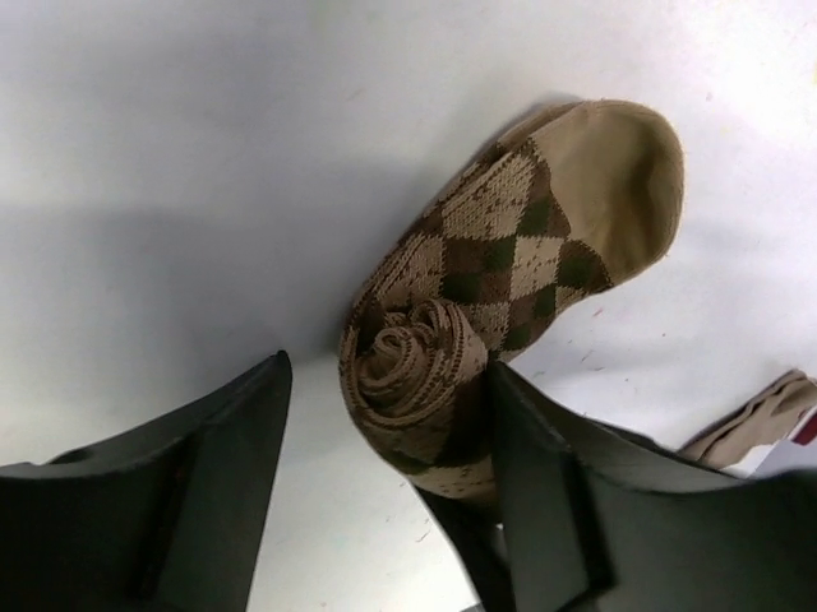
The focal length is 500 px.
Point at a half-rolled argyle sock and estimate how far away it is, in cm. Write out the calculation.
Position in the image: (511, 242)
Edges: (381, 457), (630, 102)
Apparent span = sqrt((630 - 381)^2 + (457 - 102)^2) = 434 px
True span ≈ 13.0 cm
Depth = focal length * true span / apparent span = 500 * 13.0 / 434 = 15.0 cm
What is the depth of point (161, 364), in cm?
13.2
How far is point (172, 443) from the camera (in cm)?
8.1
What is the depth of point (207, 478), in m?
0.090
